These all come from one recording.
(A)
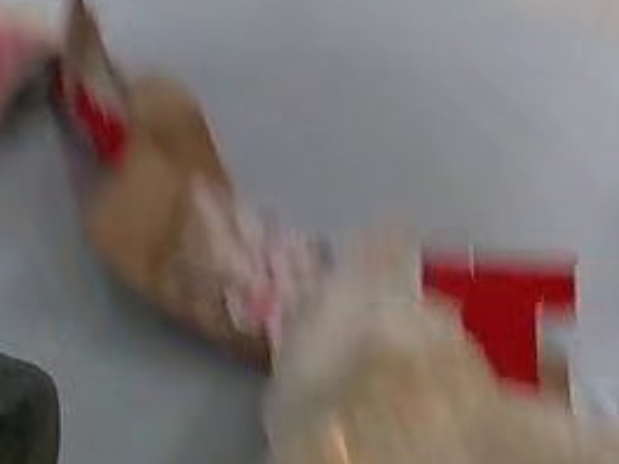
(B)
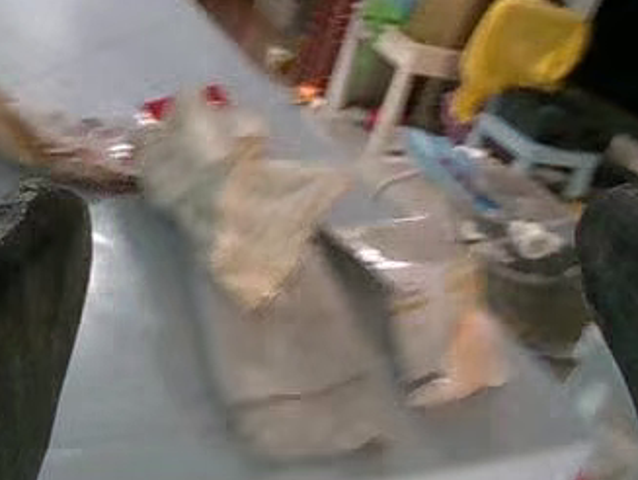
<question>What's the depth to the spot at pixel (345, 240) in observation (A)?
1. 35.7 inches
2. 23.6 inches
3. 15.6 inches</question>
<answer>3</answer>
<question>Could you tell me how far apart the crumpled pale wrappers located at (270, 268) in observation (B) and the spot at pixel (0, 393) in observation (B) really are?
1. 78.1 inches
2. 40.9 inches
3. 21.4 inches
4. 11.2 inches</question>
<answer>4</answer>
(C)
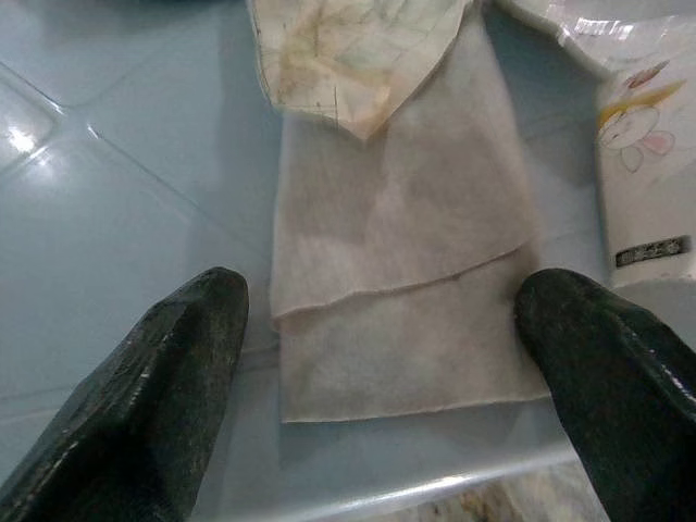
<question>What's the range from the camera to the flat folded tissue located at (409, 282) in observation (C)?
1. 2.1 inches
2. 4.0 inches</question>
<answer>2</answer>
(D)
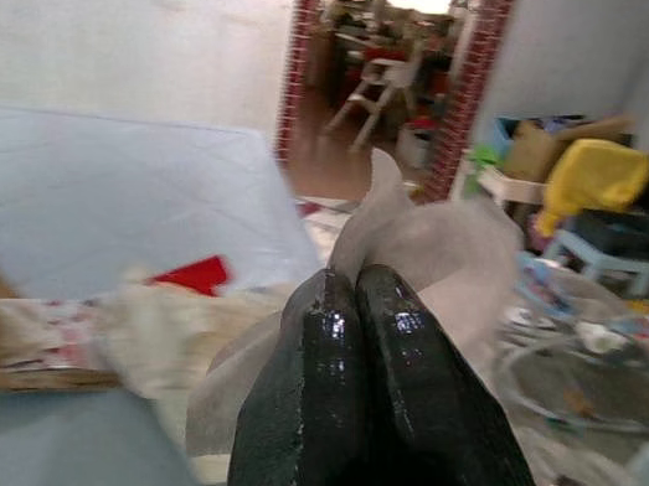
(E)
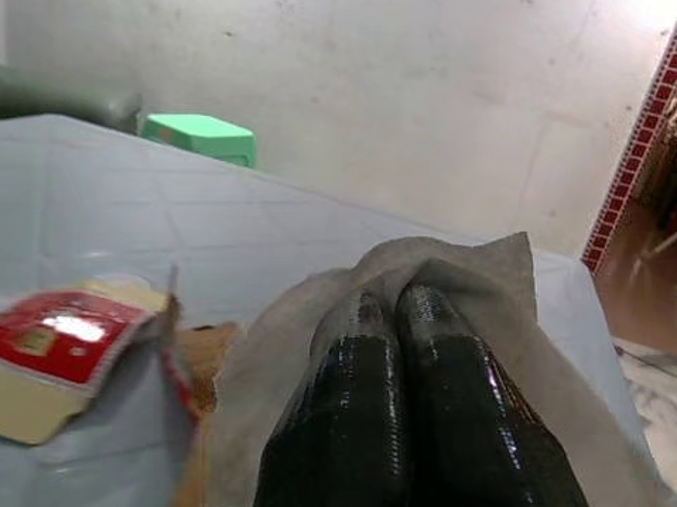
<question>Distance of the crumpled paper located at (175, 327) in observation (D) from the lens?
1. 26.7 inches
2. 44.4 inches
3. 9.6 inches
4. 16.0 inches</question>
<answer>3</answer>
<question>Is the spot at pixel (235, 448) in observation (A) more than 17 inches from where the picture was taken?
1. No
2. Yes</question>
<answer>1</answer>
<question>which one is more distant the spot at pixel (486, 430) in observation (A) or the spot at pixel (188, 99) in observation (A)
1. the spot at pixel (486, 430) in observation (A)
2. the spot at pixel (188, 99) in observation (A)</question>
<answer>2</answer>
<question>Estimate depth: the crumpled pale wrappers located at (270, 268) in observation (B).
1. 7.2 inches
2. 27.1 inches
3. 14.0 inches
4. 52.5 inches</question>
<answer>3</answer>
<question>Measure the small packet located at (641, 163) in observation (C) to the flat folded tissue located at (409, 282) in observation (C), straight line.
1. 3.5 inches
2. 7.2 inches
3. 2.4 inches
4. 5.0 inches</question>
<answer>3</answer>
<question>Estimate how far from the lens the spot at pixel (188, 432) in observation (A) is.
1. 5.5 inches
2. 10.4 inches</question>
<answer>2</answer>
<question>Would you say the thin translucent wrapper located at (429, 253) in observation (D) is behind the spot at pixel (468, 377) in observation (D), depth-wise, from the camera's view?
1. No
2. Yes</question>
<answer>2</answer>
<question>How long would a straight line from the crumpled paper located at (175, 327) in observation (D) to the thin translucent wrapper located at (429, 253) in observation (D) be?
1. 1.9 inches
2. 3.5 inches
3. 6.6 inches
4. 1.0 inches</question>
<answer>3</answer>
